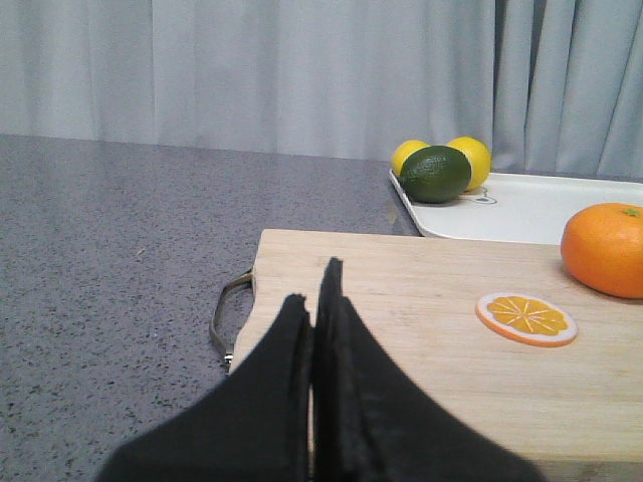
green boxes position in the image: no green boxes visible
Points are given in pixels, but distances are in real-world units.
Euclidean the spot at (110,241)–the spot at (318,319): 0.336m
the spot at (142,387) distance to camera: 0.243m
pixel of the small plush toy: not visible
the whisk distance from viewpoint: no whisk in this image
